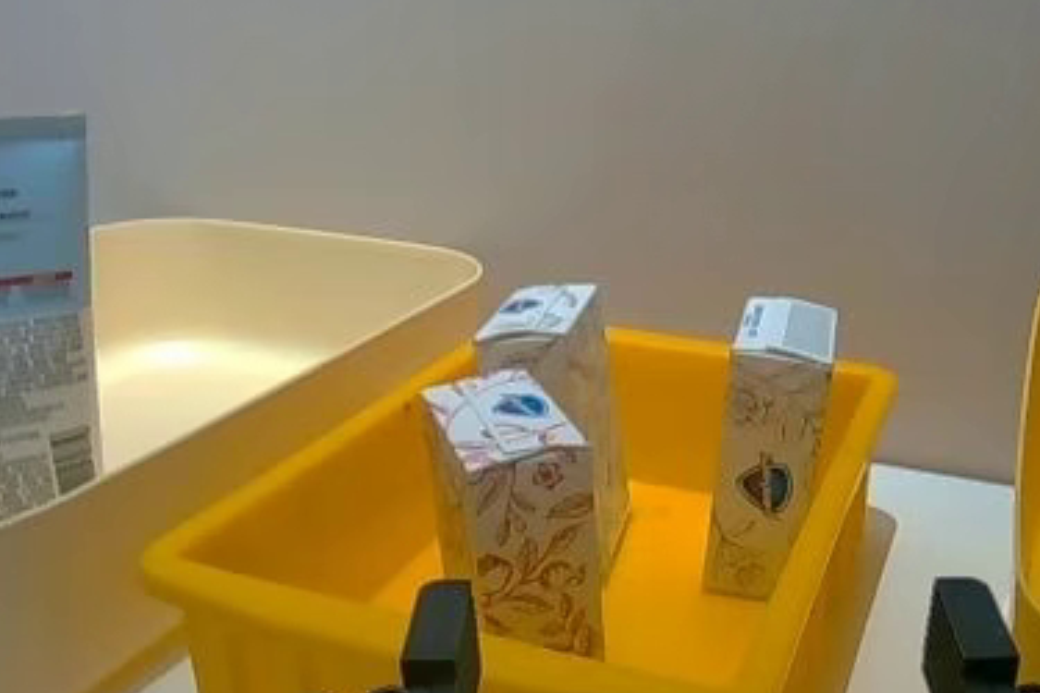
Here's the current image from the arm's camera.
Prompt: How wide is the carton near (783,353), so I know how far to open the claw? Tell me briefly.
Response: Around 1.3 inches, I'd say.

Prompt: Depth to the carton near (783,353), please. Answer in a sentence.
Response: That's 14.6 inches.

